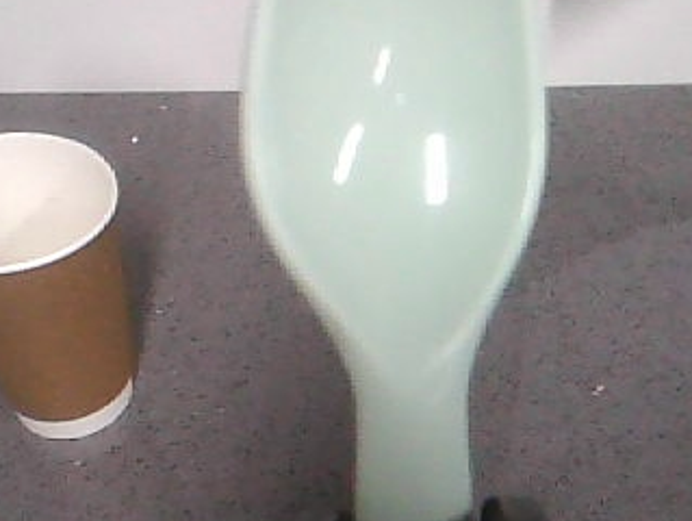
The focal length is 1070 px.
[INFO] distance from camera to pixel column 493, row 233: 139 mm
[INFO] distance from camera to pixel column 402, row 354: 130 mm
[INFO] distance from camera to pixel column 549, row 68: 733 mm
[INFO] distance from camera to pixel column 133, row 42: 723 mm
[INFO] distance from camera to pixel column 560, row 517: 490 mm
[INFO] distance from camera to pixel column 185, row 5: 704 mm
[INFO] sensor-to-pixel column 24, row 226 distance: 513 mm
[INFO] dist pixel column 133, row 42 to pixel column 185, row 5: 46 mm
